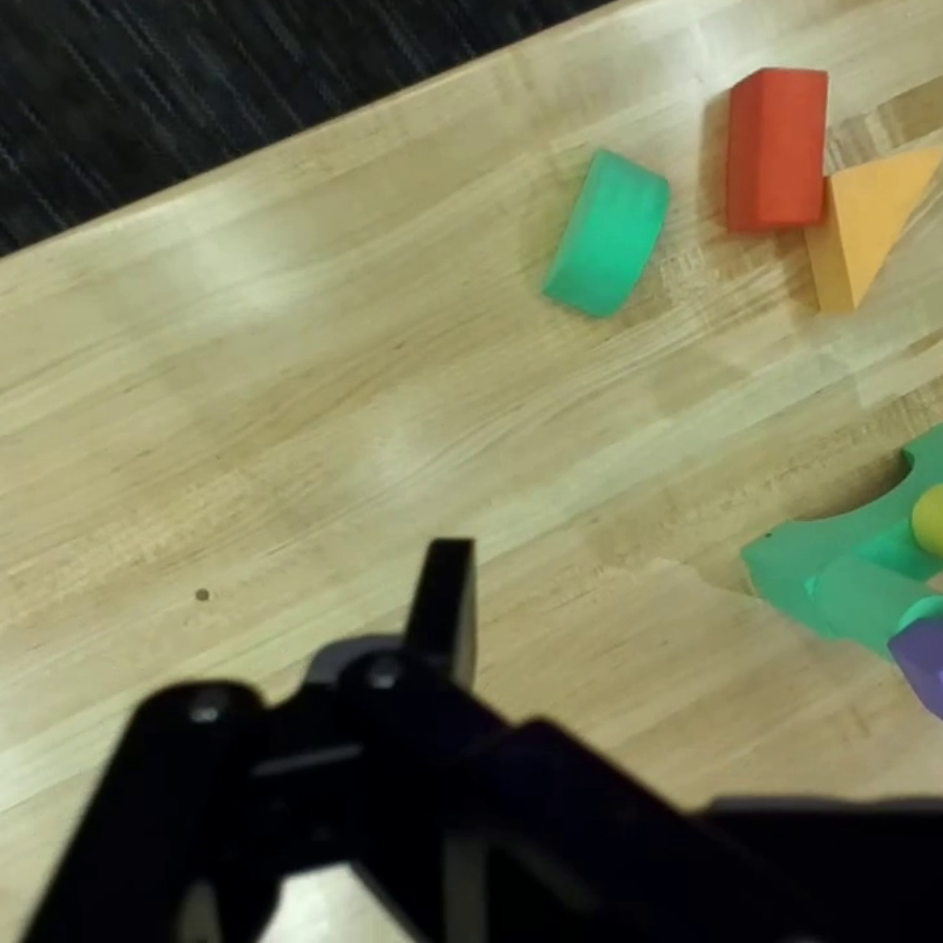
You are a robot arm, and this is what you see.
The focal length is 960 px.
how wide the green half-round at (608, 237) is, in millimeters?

43 millimeters

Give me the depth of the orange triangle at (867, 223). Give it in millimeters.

498 millimeters

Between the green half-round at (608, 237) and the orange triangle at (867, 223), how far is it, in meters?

0.141 meters

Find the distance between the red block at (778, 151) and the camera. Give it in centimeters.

47.9 centimeters

